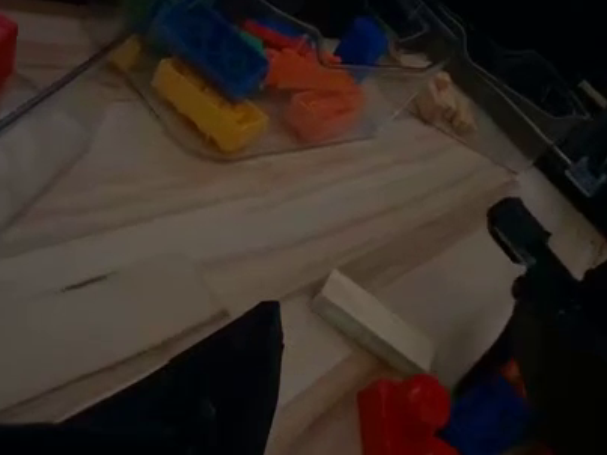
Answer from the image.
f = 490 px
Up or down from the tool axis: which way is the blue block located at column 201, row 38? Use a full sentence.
To aim directly at the blue block located at column 201, row 38, the end effector must shift, in its own frame, up.
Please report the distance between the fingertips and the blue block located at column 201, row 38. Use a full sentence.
Distance from the claw tips to the blue block located at column 201, row 38 is estimated at 0.263 metres.
